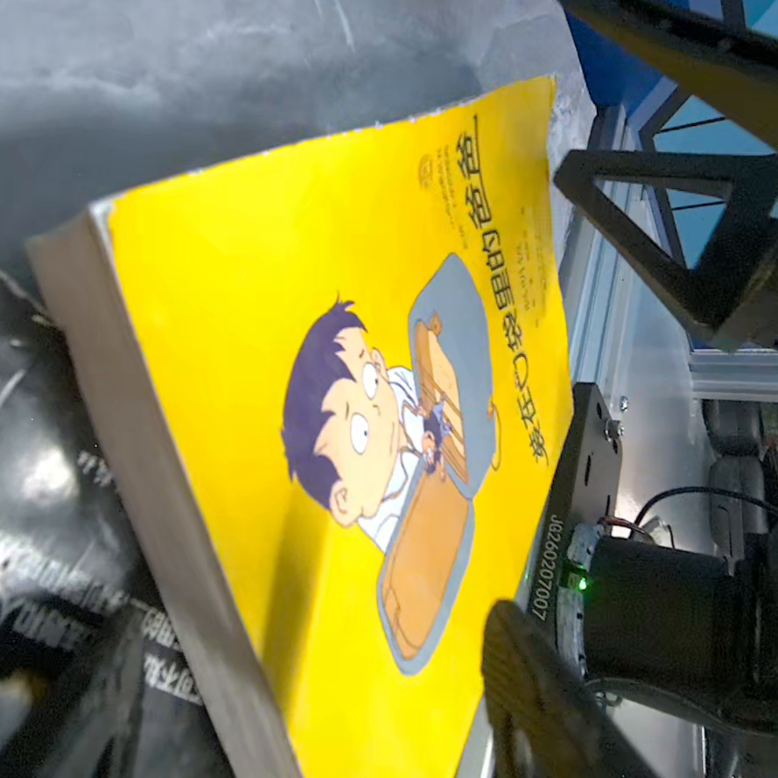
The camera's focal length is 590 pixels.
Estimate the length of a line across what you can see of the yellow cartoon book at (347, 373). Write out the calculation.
True size ≈ 14.0 cm
Endpoints: (285, 148), (455, 766)
Apparent size = √((455 − 285)² + (766 − 148)²) = 641 px
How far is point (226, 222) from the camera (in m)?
0.09
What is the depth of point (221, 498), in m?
0.09
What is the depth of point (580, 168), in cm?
23.3
